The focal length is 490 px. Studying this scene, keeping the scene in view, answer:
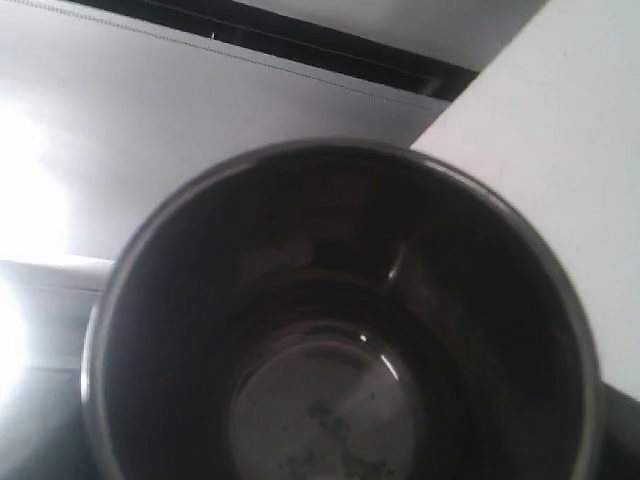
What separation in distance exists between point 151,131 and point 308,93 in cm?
30.8

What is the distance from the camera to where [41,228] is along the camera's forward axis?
41.76 inches

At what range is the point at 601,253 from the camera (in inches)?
12.60

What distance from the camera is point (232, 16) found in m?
0.865

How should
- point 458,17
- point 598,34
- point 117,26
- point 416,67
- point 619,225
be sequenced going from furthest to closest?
point 416,67
point 458,17
point 117,26
point 598,34
point 619,225

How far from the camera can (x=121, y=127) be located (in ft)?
3.049

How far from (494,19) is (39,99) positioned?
0.828 m

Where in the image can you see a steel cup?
(340, 331)

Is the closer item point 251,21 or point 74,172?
point 251,21

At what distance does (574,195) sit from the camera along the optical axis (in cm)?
34.8

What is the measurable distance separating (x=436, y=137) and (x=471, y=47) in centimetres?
53.0

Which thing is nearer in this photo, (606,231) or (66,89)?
(606,231)

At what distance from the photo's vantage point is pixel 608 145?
0.328 metres

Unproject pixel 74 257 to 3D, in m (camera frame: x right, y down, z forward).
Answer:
(-0.548, 0.089, 1.116)

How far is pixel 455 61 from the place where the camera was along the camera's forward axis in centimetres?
100.8

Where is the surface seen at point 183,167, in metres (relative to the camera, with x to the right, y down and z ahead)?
(-0.275, -0.102, 1.004)

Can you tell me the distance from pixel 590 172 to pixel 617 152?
22mm

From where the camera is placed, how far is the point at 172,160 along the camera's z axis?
990mm
